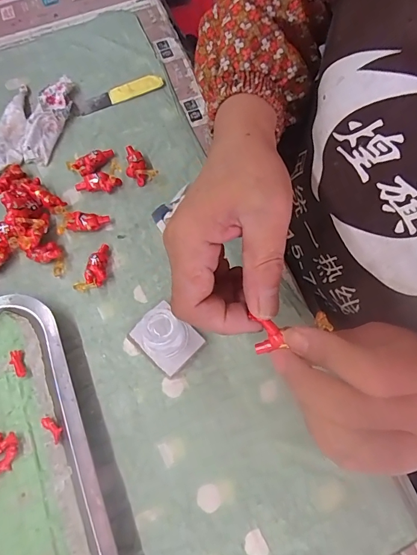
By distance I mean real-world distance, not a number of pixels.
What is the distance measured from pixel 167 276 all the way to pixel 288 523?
207 millimetres

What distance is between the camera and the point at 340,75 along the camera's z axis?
24.0cm

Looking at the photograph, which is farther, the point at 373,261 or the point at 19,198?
the point at 19,198

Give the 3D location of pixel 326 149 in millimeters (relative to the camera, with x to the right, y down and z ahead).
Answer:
(79, -86, 264)

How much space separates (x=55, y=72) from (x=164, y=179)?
0.620ft

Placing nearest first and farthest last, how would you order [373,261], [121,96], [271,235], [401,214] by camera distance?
[271,235]
[401,214]
[373,261]
[121,96]

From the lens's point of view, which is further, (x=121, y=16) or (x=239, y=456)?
(x=121, y=16)

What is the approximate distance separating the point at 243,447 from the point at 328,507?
0.069 meters

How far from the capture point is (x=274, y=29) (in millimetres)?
269

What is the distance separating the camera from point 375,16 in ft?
0.704

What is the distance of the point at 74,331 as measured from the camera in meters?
0.331

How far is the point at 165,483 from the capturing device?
29.1 cm

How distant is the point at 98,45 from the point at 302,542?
51.8cm

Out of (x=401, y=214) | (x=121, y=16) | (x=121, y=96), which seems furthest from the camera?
(x=121, y=16)

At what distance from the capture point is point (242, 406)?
0.309 m

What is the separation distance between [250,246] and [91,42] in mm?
377

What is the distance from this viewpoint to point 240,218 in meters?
0.224

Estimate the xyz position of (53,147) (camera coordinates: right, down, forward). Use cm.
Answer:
(-15.9, -13.4, 39.3)

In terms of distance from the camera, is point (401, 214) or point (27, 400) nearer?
point (401, 214)

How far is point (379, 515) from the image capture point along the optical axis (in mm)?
285

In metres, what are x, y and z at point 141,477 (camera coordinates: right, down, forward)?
(-0.050, 0.147, 0.293)

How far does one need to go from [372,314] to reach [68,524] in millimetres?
265

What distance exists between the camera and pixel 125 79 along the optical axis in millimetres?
430
